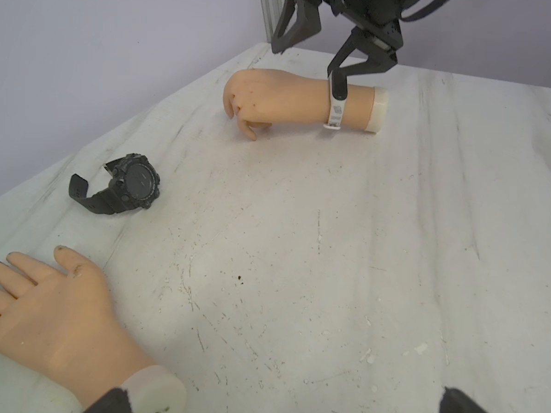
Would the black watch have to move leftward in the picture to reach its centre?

no

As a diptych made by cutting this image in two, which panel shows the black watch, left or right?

left

